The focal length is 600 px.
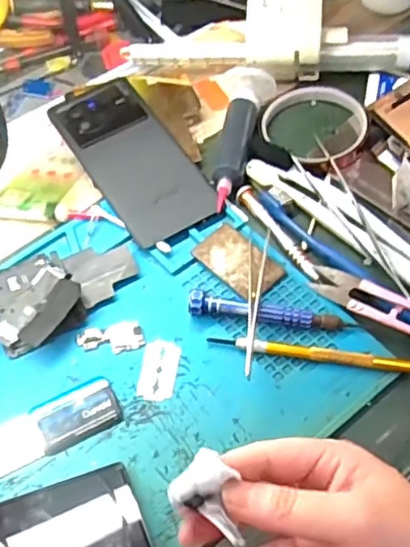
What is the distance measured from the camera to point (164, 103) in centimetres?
52.9

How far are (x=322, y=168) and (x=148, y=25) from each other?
0.710 ft

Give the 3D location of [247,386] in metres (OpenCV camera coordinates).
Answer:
(0.028, 0.074, 0.384)

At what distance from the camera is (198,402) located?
381 millimetres

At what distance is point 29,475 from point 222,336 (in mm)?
151

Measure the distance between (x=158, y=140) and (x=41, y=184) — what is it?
0.098 m

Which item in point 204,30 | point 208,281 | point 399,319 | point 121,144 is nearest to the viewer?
point 399,319

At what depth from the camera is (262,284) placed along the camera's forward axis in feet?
1.396

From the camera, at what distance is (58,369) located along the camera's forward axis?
402 mm

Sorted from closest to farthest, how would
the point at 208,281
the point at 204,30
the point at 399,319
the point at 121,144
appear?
the point at 399,319 < the point at 208,281 < the point at 121,144 < the point at 204,30

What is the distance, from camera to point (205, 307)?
1.340 feet

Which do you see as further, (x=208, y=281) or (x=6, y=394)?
(x=208, y=281)

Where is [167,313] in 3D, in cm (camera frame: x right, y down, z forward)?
(-2.6, 2.9, 42.1)

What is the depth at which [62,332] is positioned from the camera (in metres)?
0.417

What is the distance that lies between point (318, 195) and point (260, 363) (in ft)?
0.453

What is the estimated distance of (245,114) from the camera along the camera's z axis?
0.502m

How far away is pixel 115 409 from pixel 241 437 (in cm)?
8.4

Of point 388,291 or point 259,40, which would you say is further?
point 259,40

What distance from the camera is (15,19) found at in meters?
0.577

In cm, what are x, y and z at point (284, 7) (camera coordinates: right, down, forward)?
(6.5, -20.5, 51.8)

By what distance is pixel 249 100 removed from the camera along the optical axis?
0.512 m

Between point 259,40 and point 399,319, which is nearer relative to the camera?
point 399,319

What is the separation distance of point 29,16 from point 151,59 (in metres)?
0.118
